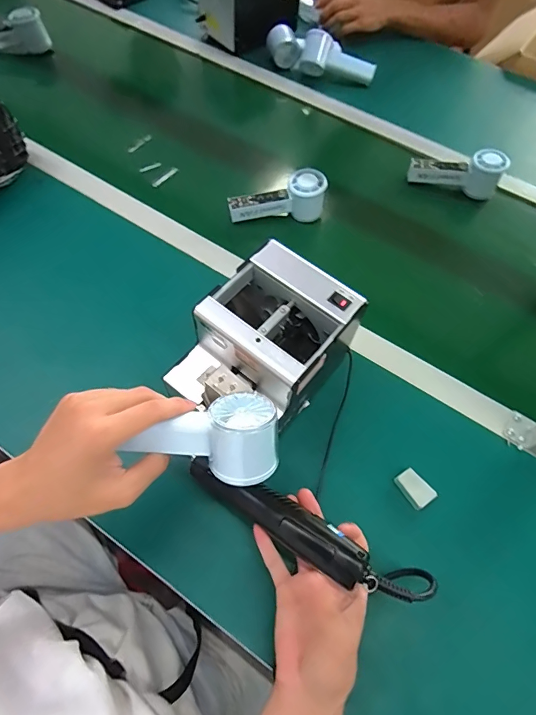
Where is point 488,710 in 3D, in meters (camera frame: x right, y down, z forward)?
(0.213, 0.340, 0.397)

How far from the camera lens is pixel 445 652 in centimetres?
40.9

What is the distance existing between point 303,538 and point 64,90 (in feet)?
3.518

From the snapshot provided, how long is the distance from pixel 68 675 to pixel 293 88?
3.181ft

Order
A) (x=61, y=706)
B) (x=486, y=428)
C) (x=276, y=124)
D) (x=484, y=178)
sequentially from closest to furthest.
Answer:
(x=61, y=706)
(x=486, y=428)
(x=484, y=178)
(x=276, y=124)

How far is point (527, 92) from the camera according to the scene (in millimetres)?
906

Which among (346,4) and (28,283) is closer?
(28,283)

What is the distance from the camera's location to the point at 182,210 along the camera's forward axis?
1.263 m

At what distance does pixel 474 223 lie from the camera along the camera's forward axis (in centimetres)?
75.2

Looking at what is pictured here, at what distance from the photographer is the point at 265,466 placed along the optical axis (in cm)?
34.0

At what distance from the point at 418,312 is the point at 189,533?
2.445ft

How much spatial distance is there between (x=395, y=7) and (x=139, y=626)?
1.256 meters

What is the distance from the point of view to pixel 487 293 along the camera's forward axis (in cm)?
87.5

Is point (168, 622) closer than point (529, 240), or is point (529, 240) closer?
point (168, 622)

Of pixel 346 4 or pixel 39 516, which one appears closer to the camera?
pixel 39 516

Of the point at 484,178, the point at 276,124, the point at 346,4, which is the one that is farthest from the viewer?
the point at 276,124

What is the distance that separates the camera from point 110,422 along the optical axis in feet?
1.001

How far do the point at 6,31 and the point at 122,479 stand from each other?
955mm

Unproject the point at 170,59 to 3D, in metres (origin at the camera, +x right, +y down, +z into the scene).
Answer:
(-0.362, -1.105, 1.524)

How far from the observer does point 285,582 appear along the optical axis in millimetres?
386

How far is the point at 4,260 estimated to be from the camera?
0.601 m

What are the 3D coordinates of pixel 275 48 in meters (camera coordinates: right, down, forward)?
(0.014, -0.620, 0.826)

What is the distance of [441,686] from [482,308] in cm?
72.6
